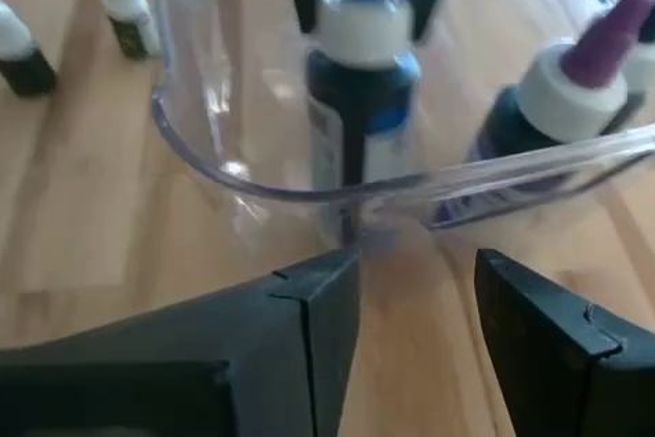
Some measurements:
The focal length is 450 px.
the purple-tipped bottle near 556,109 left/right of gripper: right
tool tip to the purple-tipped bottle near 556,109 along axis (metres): 0.026
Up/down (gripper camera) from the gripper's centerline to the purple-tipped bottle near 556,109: up
